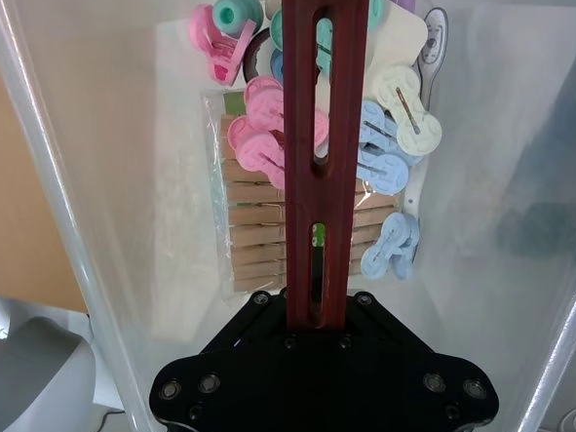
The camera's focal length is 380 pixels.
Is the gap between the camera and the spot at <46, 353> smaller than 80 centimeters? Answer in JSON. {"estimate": true}
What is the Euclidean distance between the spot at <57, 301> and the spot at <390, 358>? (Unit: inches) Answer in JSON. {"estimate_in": 19.3}
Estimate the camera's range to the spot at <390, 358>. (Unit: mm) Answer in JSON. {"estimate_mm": 118}
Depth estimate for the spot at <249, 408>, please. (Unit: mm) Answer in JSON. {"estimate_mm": 104}
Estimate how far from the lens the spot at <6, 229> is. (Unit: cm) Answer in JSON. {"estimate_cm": 42.7}
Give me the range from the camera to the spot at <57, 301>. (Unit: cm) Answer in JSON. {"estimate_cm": 47.9}
